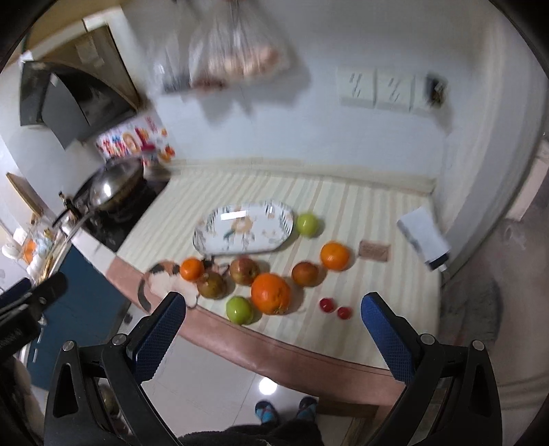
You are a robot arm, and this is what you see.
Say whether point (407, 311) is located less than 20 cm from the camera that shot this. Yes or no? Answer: No.
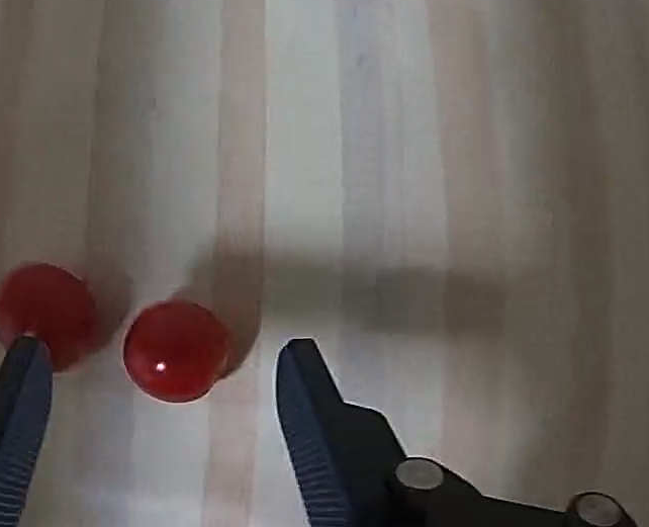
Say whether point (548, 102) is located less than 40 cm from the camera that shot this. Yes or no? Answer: Yes.
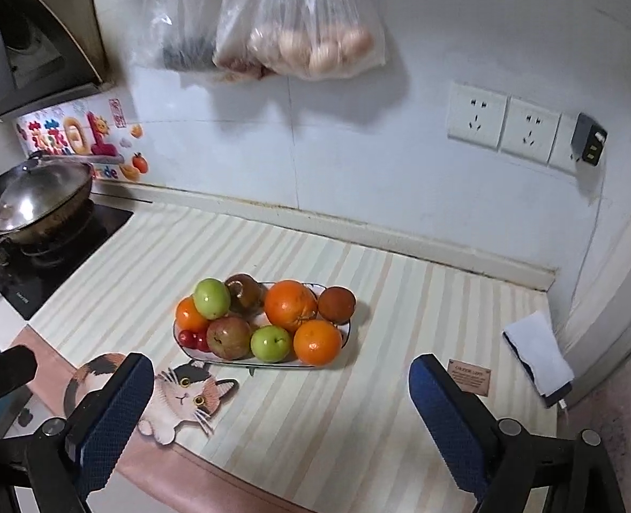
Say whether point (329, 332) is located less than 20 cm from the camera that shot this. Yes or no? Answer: No.
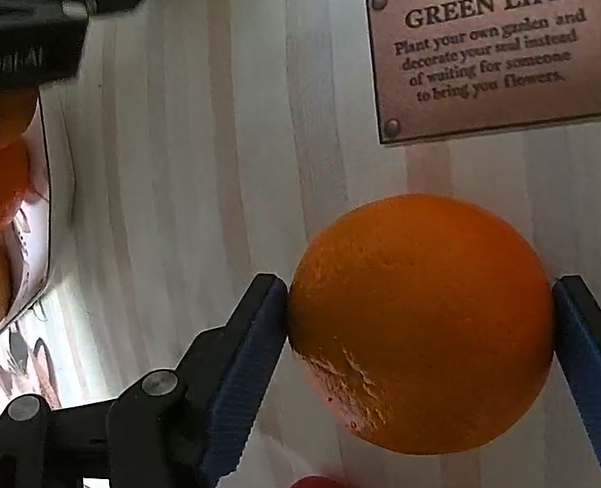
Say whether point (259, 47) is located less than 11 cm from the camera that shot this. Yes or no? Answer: No.
